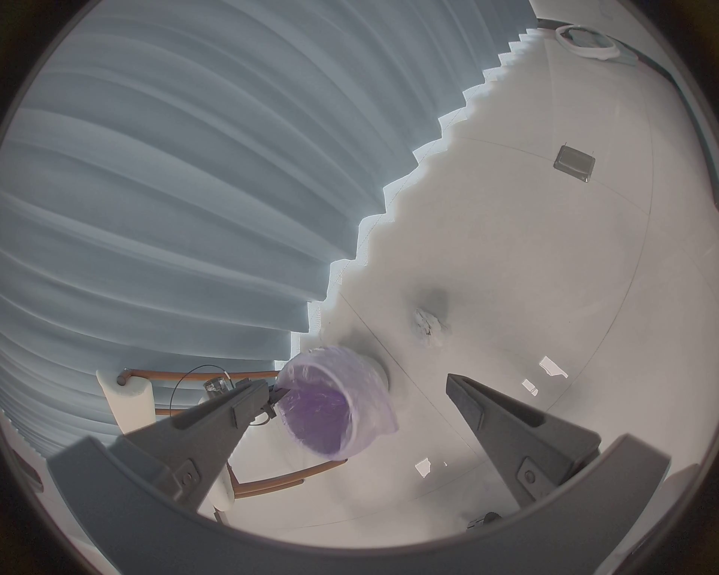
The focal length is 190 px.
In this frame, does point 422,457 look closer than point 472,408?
No

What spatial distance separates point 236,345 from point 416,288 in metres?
0.715

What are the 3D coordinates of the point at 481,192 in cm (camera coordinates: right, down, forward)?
(36.5, -28.4, 48.0)

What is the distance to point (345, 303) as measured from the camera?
738 mm

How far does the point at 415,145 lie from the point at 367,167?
21.4cm

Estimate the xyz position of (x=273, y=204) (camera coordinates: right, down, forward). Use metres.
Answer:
(-0.225, -0.220, 0.460)

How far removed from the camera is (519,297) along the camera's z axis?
1.245 ft

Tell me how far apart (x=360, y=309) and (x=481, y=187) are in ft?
1.840

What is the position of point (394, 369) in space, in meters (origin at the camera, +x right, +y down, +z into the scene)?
(0.107, 0.244, 0.551)

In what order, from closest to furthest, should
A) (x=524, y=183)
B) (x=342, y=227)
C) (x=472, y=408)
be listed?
(x=472, y=408) < (x=524, y=183) < (x=342, y=227)

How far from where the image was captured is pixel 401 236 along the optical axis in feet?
2.095

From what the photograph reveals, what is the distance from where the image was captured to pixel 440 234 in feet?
1.791

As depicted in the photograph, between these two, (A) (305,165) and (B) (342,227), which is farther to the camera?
(B) (342,227)

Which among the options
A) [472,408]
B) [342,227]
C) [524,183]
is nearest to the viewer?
[472,408]

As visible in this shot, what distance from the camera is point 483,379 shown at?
0.391 metres

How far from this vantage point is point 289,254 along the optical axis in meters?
0.645

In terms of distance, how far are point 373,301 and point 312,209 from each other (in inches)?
14.32

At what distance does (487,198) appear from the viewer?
0.467 meters

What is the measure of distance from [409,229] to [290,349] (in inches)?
29.29

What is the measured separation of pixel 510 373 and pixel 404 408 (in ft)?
1.001

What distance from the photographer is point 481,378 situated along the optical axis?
0.394 metres

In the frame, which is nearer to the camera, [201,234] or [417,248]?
[201,234]

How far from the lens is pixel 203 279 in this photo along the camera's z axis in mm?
518
